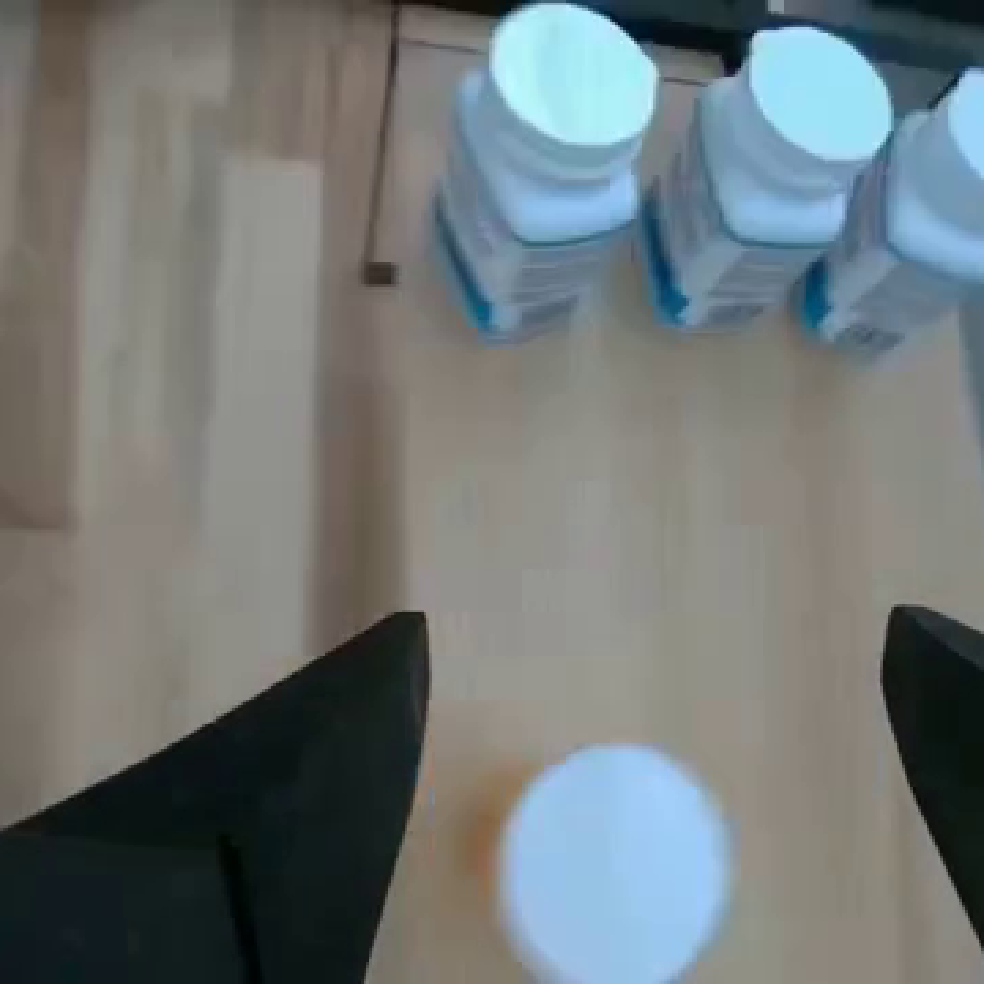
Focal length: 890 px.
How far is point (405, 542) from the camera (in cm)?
24.2
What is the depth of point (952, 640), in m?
0.092
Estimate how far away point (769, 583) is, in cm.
26.8
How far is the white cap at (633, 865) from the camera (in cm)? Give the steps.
Real span ~ 4.4 cm
Edges: (501, 865), (728, 865)
Span in the image = 728 - 501 = 227 px
Depth = focal length * real span / span in the image = 890 * 4.4 / 227 = 17.3 cm
